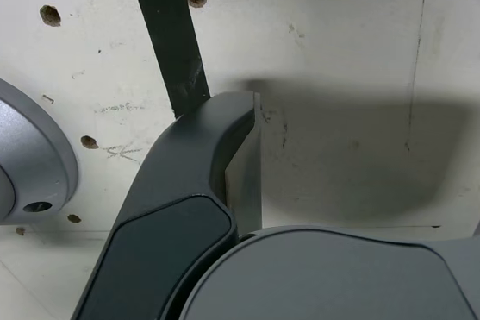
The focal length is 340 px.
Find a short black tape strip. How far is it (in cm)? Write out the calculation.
Position in the image: (171, 38)
Endpoints: (153, 47), (196, 37)
Apparent span = √((196 − 153)² + (47 − 37)²) = 44 px
Physical span ≈ 2.0 cm
Distance from the camera = focal length × physical span / apparent span = 340 × 2.0 / 44 = 15.5 cm
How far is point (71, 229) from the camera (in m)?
0.227
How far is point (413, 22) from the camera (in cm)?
13.4
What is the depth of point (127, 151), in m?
0.184
